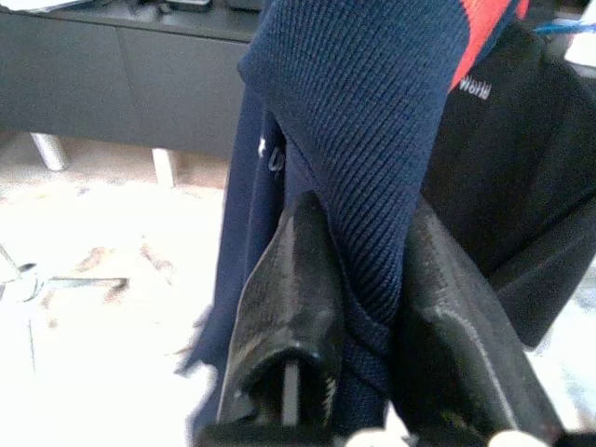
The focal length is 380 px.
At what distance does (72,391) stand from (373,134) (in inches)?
37.98

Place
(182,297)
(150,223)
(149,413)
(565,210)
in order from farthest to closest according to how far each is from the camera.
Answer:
(150,223), (182,297), (149,413), (565,210)

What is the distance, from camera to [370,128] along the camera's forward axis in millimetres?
61

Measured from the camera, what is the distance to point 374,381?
0.203 feet

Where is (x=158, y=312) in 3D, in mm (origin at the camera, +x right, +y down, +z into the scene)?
(-349, 239, 939)

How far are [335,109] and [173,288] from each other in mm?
1008

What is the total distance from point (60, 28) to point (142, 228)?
55.1cm

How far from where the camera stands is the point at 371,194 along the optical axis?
60 millimetres

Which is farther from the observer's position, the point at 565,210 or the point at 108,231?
the point at 108,231

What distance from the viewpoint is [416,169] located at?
62mm

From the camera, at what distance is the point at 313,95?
0.07 meters

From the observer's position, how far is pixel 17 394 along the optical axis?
78.4cm

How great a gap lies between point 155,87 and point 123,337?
0.62 meters

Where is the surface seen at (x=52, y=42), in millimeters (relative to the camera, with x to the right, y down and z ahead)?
(-575, -411, 875)

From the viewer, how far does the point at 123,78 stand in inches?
36.45

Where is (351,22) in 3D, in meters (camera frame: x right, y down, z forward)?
(0.009, -0.032, 0.062)

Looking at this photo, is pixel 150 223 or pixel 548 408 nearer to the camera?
pixel 548 408

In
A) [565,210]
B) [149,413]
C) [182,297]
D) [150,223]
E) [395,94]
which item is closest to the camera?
[395,94]

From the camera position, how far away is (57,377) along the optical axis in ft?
2.66

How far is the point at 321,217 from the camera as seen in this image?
0.07 metres

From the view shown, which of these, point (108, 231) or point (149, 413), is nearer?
point (149, 413)

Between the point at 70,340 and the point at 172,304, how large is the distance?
0.784ft

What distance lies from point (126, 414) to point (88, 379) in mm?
124
